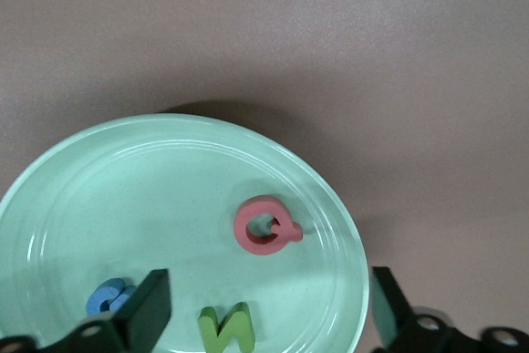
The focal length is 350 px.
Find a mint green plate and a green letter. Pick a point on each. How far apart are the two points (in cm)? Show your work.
Mint green plate: pixel (140, 194), depth ≈ 19.3 cm
Green letter: pixel (235, 325), depth ≈ 20.8 cm
Gap in the image plane ≈ 9.4 cm
Depth gap = 20.8 − 19.3 = 1.5 cm
Distance = √(gap in the image plane² + depth gap²) = √(9.4² + 1.5²) = 9.5 cm
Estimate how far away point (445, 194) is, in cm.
20.2
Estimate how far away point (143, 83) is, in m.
0.182
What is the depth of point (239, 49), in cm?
17.9
